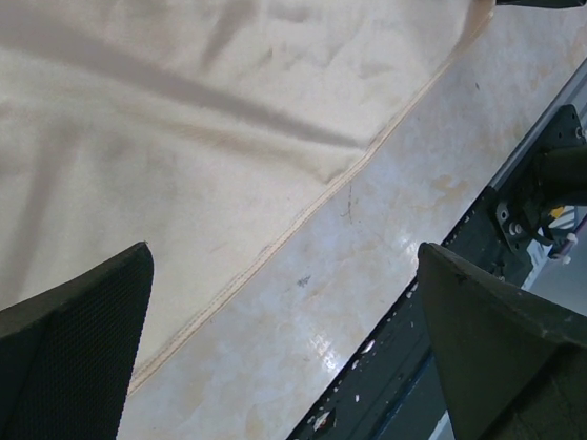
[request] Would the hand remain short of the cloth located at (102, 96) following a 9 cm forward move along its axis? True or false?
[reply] True
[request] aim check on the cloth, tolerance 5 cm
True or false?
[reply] False
